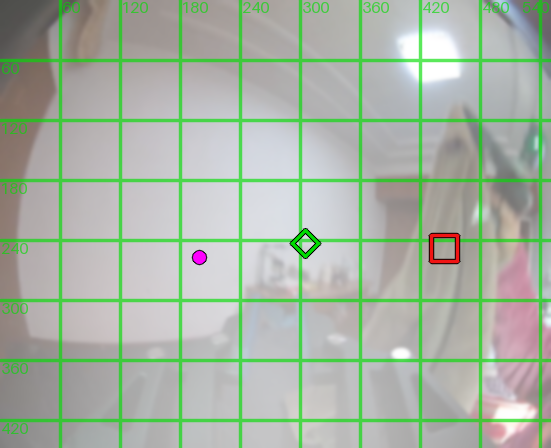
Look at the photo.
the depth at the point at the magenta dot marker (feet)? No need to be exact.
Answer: 6 ft
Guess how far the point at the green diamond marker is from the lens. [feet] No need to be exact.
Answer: 9 ft
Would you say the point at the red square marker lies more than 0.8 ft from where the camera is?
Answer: nope
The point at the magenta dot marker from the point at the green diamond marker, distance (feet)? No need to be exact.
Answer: 4 ft
